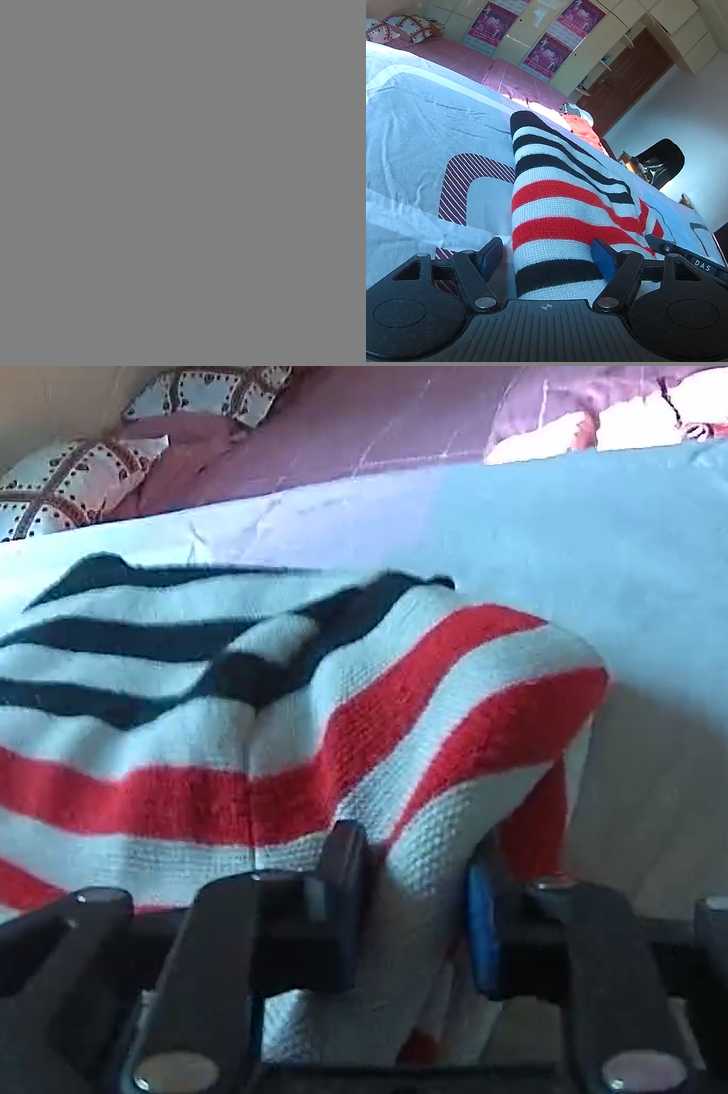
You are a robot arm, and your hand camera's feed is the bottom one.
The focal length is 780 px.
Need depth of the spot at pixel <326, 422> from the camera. Roughly 1.442 metres
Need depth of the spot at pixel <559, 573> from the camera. Roughly 0.266 metres
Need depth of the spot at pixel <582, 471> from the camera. Roughly 0.320 metres
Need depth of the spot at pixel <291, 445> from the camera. Roughly 1.389 metres
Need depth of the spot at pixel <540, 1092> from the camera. Roughly 0.058 metres
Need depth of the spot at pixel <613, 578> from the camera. Roughly 0.253 metres
